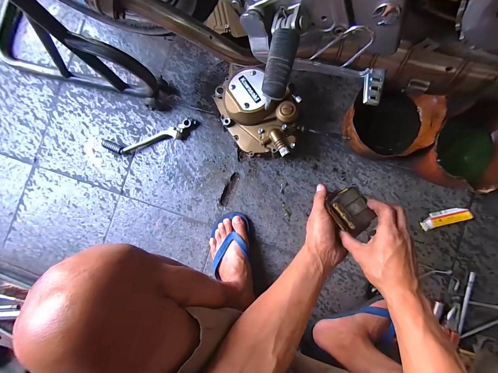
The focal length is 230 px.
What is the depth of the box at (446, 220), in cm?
57.3
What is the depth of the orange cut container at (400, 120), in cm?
55.9
